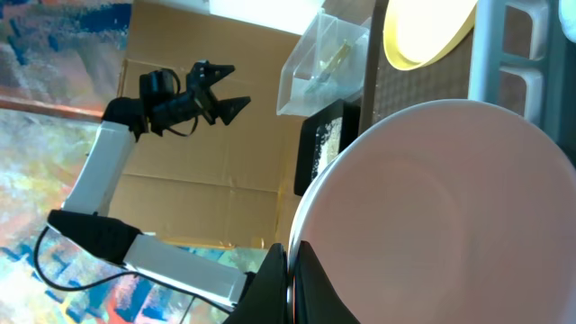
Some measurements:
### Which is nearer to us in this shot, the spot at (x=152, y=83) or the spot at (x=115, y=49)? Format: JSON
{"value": "spot at (x=152, y=83)"}

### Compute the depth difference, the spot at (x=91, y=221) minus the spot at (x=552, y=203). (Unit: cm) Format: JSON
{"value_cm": 33.3}

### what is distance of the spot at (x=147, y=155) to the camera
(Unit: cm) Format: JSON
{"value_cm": 100.0}

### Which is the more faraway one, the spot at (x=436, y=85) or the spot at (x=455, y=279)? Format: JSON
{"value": "spot at (x=436, y=85)"}

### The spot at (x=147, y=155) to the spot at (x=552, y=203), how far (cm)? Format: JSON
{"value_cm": 105.6}

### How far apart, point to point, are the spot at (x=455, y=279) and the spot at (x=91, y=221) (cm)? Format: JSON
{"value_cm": 50.5}

